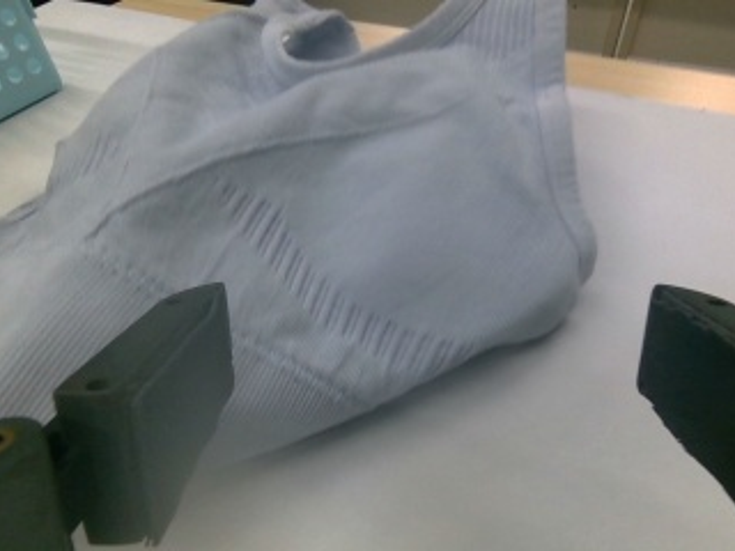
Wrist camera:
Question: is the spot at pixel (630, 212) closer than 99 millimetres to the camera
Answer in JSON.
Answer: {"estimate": false}

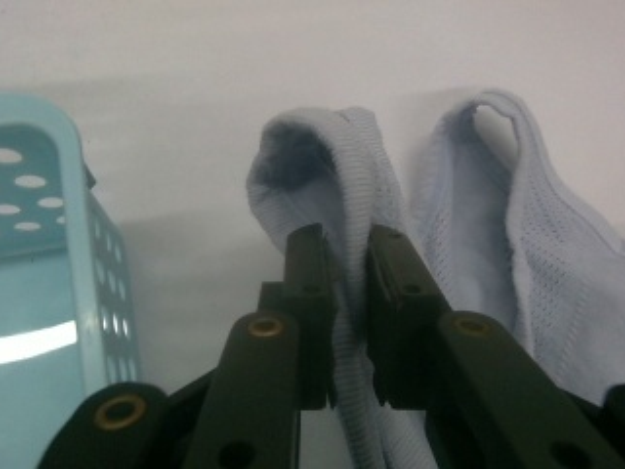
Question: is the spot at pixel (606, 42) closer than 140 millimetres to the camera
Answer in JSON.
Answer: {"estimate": false}

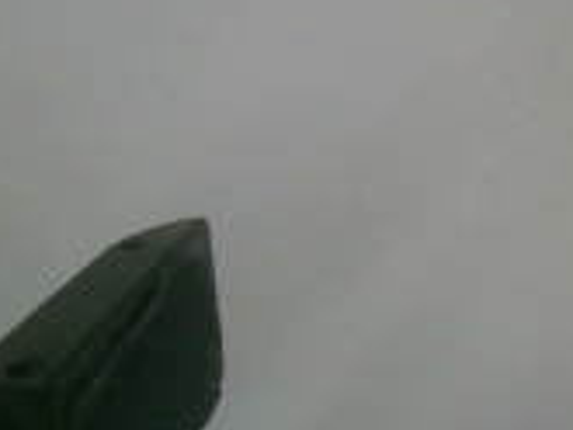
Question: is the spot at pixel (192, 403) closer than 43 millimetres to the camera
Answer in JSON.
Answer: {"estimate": false}

